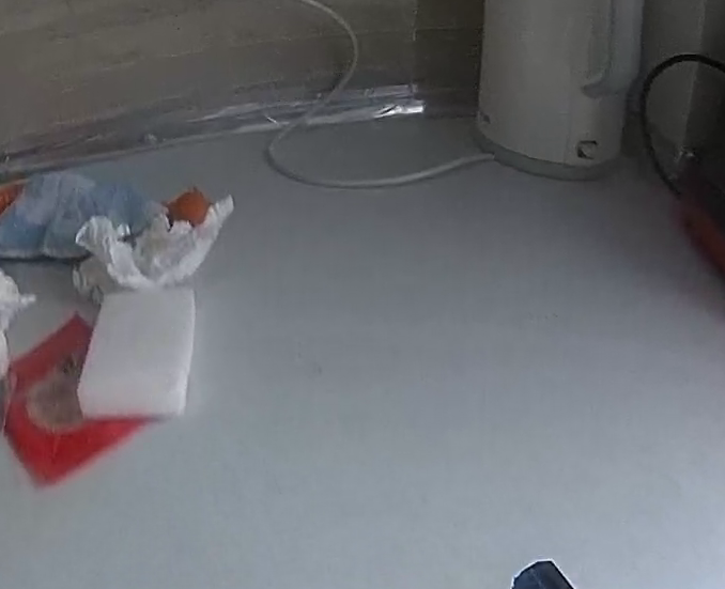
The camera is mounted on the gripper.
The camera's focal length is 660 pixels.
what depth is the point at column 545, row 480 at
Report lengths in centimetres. roughly 32.4 cm
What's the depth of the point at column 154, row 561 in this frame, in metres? roughly 0.282 m
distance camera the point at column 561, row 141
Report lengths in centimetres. roughly 56.0 cm
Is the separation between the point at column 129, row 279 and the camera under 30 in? yes
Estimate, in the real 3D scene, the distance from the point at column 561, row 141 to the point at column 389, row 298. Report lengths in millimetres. roughly 245 mm
